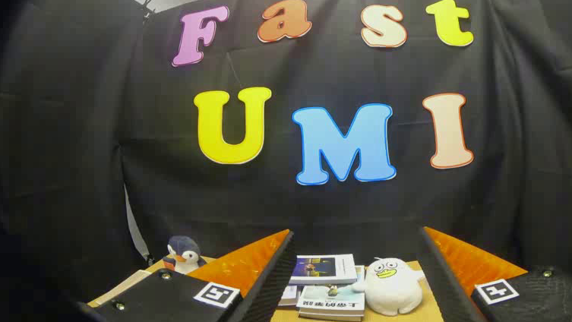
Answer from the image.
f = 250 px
<question>So which is further, the dark blue penguin toy at (183, 254) or the round white plush at (393, 286)?</question>
<answer>dark blue penguin toy</answer>
<question>Estimate the camera's range to pixel (537, 209). [centimeters] Digits only.</question>
<answer>53.3</answer>
<question>How far off is pixel (521, 15) from whoever took this picture? [centimeters] Digits only.</question>
<answer>52.5</answer>
